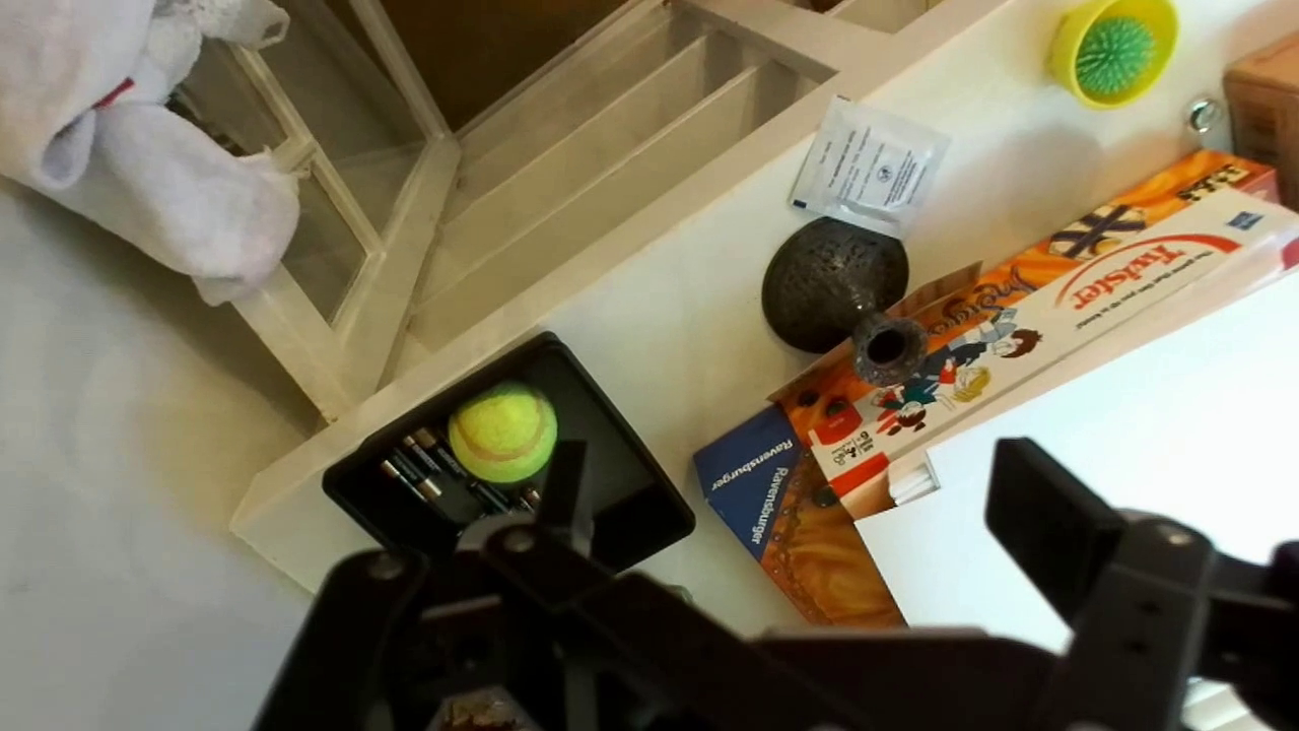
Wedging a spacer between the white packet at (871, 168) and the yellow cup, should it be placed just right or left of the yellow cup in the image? Left.
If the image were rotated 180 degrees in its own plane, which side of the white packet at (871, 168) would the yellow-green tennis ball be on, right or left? Right.
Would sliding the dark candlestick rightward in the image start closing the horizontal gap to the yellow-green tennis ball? No.
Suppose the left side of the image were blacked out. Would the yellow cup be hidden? No.
